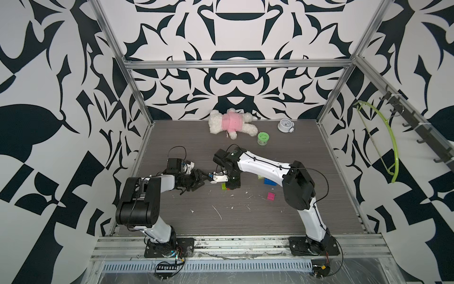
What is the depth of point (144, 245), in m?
0.750
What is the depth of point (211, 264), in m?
0.719
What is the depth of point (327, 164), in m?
1.070
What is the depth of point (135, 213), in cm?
45.9
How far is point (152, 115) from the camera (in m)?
1.237
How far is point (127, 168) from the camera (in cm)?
101.6
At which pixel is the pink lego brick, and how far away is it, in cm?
(270, 196), 87.9 cm
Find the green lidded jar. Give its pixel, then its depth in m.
(263, 137), 1.079 m
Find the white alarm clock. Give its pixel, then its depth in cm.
(285, 125), 116.0 cm
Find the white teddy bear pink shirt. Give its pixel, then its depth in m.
(231, 122), 1.098 m
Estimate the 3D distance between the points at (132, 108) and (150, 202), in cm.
77.4
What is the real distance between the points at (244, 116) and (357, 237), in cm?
83.0
